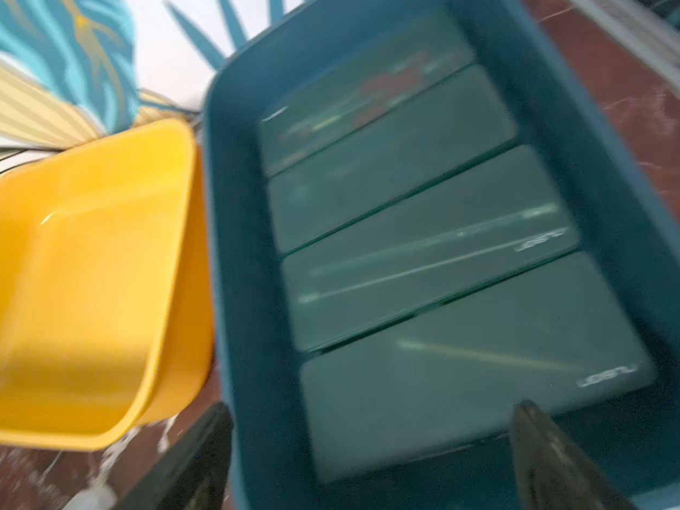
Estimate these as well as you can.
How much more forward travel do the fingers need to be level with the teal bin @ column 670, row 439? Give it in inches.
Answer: The teal bin @ column 670, row 439 is 1.4 in ahead.
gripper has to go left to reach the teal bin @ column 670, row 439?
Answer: Nope.
